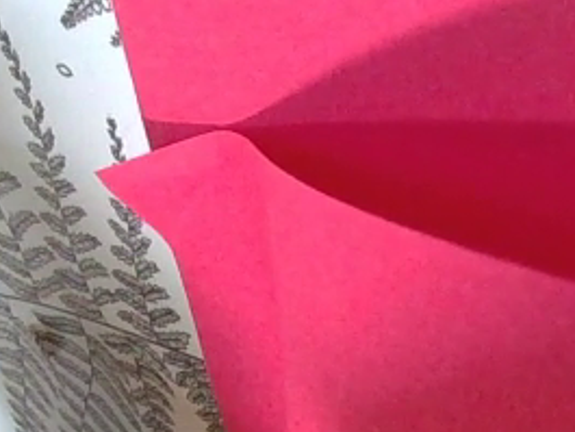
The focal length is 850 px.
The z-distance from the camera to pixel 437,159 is 7.3 cm.
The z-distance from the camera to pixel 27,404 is 17.2 cm.
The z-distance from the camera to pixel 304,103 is 8.4 cm.
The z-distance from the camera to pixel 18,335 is 16.1 cm.
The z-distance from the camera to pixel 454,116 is 7.0 cm.
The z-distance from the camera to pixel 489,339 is 6.9 cm.
